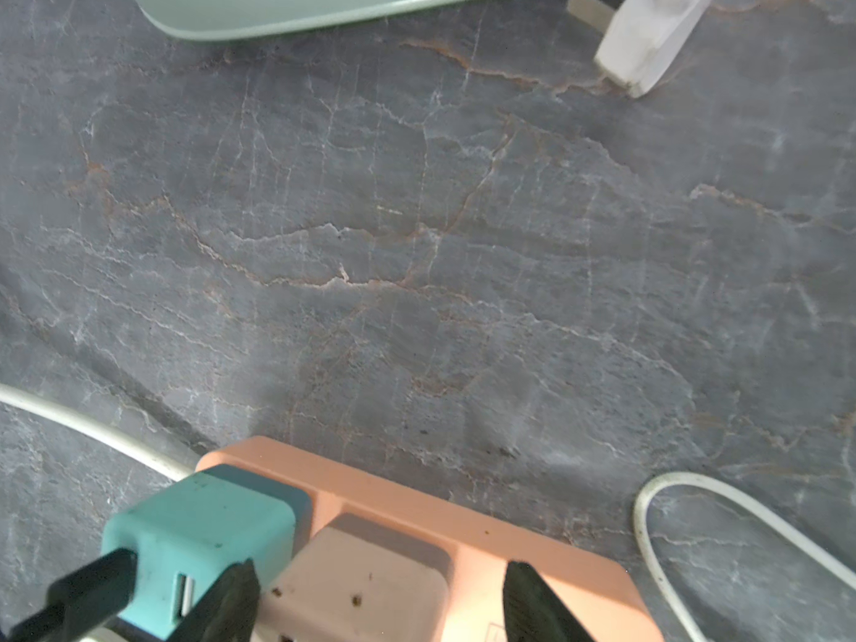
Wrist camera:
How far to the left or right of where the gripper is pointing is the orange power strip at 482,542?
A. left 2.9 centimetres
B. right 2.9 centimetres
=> B
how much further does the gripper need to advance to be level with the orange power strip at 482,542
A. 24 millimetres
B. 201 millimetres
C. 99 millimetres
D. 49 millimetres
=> A
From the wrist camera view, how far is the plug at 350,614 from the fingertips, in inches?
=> 0.4 inches
